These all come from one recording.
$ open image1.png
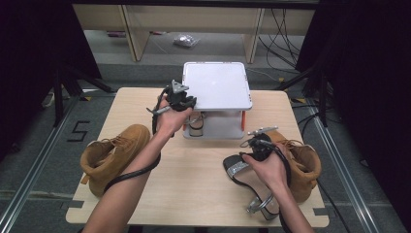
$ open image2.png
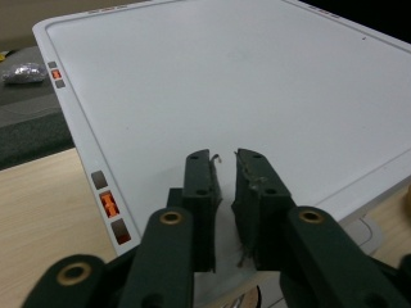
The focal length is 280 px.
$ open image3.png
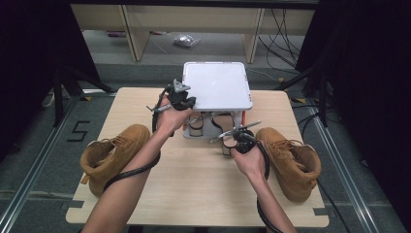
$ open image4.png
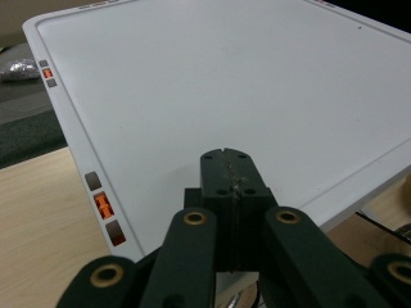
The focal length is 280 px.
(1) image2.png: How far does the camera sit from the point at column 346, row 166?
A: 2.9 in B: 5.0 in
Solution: B
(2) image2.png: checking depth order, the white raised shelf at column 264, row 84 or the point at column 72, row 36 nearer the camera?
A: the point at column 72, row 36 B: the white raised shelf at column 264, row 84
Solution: B
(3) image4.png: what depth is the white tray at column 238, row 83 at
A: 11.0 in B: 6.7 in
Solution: B
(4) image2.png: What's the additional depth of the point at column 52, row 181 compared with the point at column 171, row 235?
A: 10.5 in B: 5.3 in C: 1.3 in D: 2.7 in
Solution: A
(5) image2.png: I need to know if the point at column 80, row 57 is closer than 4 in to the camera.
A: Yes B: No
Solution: B
